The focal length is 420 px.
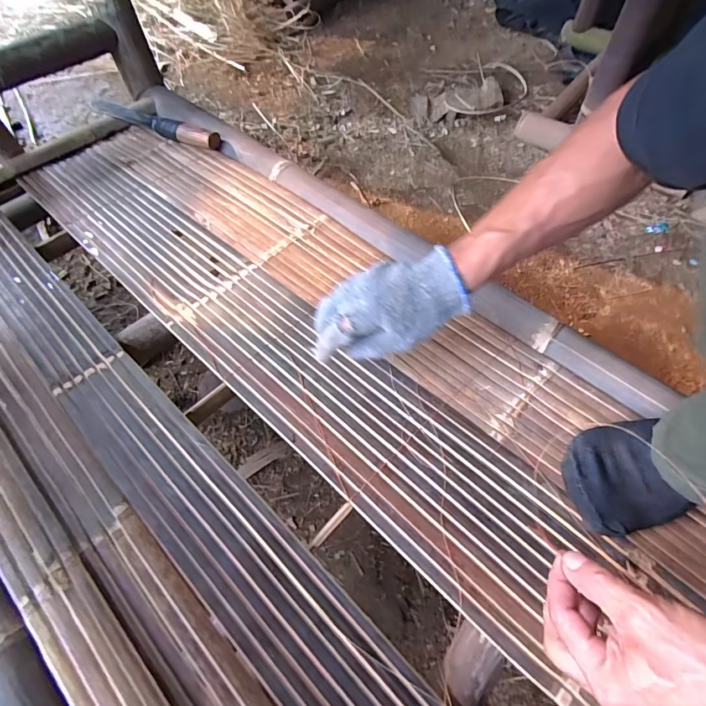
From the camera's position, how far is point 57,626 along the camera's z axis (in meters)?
0.37

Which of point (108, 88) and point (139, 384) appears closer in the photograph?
point (139, 384)

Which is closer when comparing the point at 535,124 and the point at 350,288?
the point at 350,288

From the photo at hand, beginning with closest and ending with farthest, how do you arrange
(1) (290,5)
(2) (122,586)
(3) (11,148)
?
(2) (122,586), (3) (11,148), (1) (290,5)

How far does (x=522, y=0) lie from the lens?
5.264ft

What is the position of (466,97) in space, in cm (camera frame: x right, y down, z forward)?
(36.8, -83.1, 138.1)

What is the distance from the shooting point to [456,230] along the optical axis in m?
1.08

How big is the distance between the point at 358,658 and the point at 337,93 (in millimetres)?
1647

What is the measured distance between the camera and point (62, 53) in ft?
2.50

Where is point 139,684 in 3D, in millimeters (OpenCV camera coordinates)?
(-172, 266, 341)

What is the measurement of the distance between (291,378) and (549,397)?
299 millimetres

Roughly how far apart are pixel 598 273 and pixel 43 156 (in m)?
1.19

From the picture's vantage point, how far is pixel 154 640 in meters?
0.36

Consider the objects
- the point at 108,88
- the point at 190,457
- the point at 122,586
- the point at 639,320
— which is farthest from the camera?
the point at 108,88

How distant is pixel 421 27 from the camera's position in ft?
5.59

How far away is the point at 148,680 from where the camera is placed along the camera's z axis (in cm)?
34.3

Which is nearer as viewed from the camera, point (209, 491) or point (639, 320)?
point (209, 491)

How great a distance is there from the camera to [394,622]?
2.098ft

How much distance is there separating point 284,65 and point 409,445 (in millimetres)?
1647

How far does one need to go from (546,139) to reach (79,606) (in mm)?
1417

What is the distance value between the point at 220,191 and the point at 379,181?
637 millimetres

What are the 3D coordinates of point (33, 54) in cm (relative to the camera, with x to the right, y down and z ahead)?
(-55.5, -51.9, 73.8)

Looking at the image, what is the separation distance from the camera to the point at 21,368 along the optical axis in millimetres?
517
